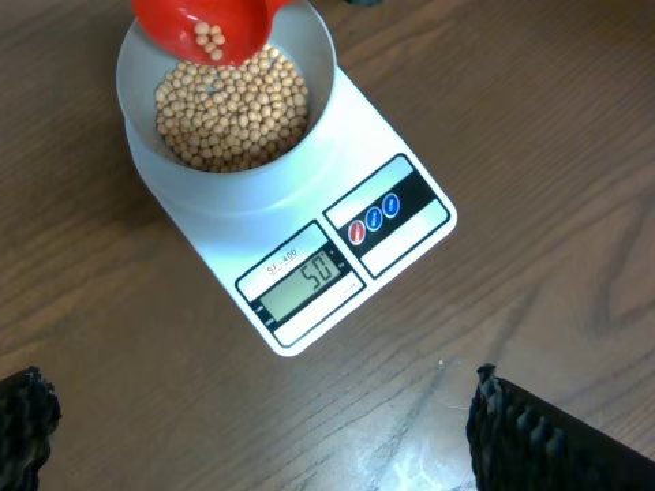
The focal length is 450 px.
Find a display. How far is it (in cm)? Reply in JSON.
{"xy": [318, 272], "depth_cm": 28.6}
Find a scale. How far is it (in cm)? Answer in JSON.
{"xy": [306, 227], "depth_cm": 28.7}
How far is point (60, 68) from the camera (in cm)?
33.3
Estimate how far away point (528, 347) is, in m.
0.291
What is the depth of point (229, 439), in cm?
29.0
